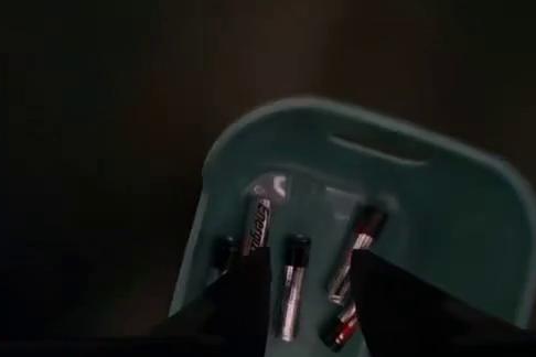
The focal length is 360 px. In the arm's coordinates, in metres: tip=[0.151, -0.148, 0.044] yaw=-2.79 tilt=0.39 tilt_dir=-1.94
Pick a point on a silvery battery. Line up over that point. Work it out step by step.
Silvery battery: pixel (259, 209)
Spot straight below the gripper: (271, 239)
Offset right in the picture ~ -0.005 m
Offset up in the picture ~ 0.012 m
Picture right, in the arm's axes = (cos(yaw), sin(yaw)) = (cos(-2.79), sin(-2.79)) = (-0.939, -0.344)
Picture up, in the arm's axes = (-sin(yaw), cos(yaw)) = (0.344, -0.939)
Move = offset right * picture right + offset up * picture up = -0.005 * (-0.939, -0.344) + 0.012 * (0.344, -0.939) = (0.009, -0.010) m
Goal = tip + move = (0.151, -0.148) + (0.009, -0.010) = (0.160, -0.158) m
Distance to move = sqrt(0.009**2 + (-0.010)**2) = 0.013 m
Already lined up (within 0.02 m)? 0.013 < 0.02, so yes
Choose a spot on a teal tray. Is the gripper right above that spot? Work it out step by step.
Teal tray: pixel (353, 155)
Spot straight below the gripper: (271, 239)
Offset right in the picture ~ 0.030 m
Offset up in the picture ~ 0.035 m
Picture right, in the arm's axes = (cos(yaw), sin(yaw)) = (cos(-2.79), sin(-2.79)) = (-0.939, -0.344)
Picture up, in the arm's axes = (-sin(yaw), cos(yaw)) = (0.344, -0.939)
Move = offset right * picture right + offset up * picture up = 0.030 * (-0.939, -0.344) + 0.035 * (0.344, -0.939) = (-0.016, -0.043) m
Goal = tip + move = (0.151, -0.148) + (-0.016, -0.043) = (0.135, -0.191) m
Distance to move = sqrt((-0.016)**2 + (-0.043)**2) = 0.046 m
Lined up (within 0.02 m)? 0.046 >= 0.02, so no
